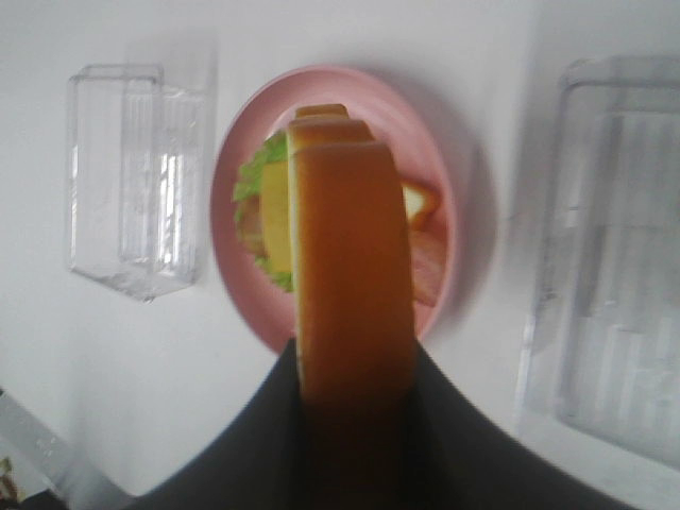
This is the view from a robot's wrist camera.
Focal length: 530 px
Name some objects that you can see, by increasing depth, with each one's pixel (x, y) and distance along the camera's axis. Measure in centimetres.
1. bread slice: [352, 275], 8.2 cm
2. bread slice: [304, 132], 11.2 cm
3. clear plastic container: [601, 357], 27.8 cm
4. pink ham slice: [428, 252], 30.5 cm
5. bread slice: [421, 201], 31.0 cm
6. green lettuce: [273, 149], 37.3 cm
7. pink plate: [269, 310], 39.8 cm
8. clear plastic container: [136, 163], 51.4 cm

